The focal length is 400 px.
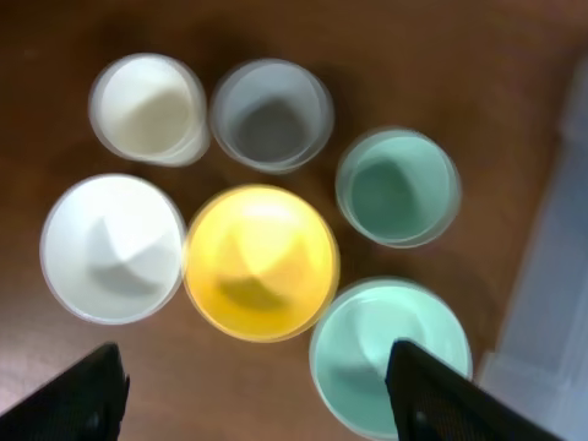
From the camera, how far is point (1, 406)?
0.347m

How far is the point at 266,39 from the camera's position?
0.372 m

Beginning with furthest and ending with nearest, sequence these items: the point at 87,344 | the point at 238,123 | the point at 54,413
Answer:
1. the point at 87,344
2. the point at 238,123
3. the point at 54,413

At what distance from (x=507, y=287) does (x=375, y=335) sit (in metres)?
0.124

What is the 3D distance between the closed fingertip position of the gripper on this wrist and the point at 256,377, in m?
0.283

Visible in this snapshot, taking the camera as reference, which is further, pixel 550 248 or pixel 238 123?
pixel 550 248

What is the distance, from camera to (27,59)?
1.198 ft

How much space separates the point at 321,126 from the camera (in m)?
0.302

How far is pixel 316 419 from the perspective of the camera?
35.5 centimetres

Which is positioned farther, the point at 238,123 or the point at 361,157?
the point at 238,123

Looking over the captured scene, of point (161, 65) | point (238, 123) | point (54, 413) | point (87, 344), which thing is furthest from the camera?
point (87, 344)

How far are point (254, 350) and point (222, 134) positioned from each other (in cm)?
19.4

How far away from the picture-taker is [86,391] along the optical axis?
0.233 ft

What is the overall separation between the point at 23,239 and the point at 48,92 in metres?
0.144

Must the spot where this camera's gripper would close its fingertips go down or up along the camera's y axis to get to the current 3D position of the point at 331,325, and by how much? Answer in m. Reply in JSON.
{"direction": "down", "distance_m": 0.054}

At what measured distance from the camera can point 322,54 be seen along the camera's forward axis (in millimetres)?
373

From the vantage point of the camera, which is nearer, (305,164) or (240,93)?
(240,93)

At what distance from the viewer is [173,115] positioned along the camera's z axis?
329 millimetres

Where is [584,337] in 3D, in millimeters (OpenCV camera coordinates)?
(169, 68, 245)

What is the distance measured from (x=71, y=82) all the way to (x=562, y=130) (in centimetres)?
45.8

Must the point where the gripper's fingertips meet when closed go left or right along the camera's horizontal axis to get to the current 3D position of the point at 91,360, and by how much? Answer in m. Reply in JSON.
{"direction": "left", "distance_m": 0.032}

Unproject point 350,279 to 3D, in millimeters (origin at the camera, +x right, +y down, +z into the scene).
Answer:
(50, 53, 362)

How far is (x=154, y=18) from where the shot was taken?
371 millimetres

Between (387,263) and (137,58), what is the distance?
266mm

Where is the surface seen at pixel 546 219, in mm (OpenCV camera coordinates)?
(223, 0, 370)

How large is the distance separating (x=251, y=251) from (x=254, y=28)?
210 mm

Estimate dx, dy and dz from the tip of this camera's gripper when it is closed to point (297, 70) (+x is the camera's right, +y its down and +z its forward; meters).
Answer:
(0.011, -0.141, 0.190)
